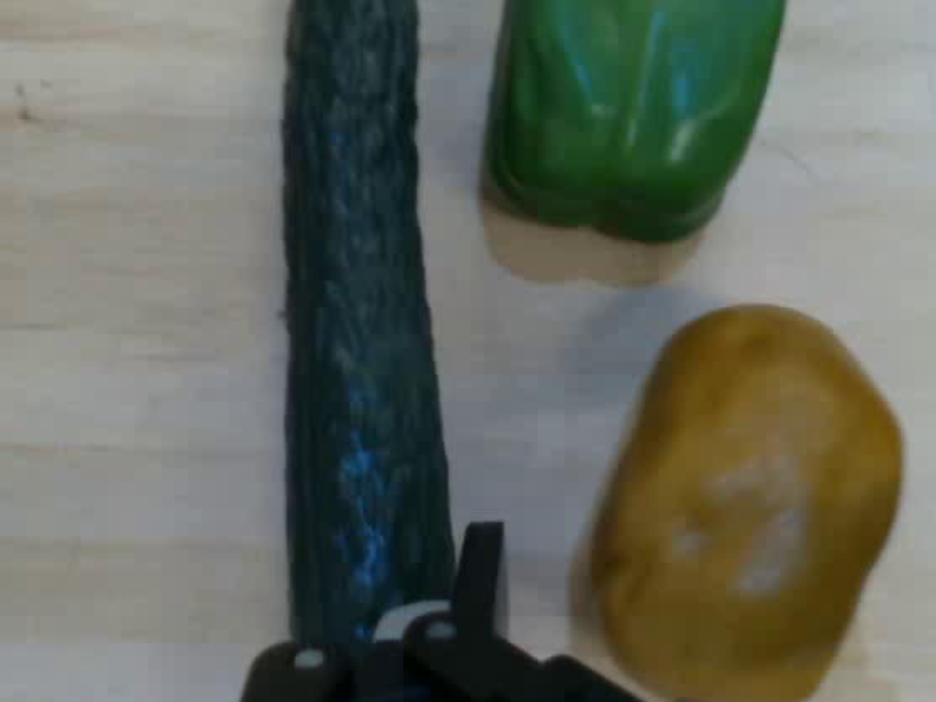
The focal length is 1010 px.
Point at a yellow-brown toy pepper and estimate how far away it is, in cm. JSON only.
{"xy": [748, 502], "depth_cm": 20.5}
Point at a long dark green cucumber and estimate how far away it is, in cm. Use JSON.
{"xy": [358, 308], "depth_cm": 23.9}
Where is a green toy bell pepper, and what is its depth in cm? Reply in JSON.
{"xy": [634, 98], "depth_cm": 22.9}
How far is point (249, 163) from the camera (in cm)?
28.8
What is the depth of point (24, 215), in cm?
28.6
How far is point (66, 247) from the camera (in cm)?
28.4
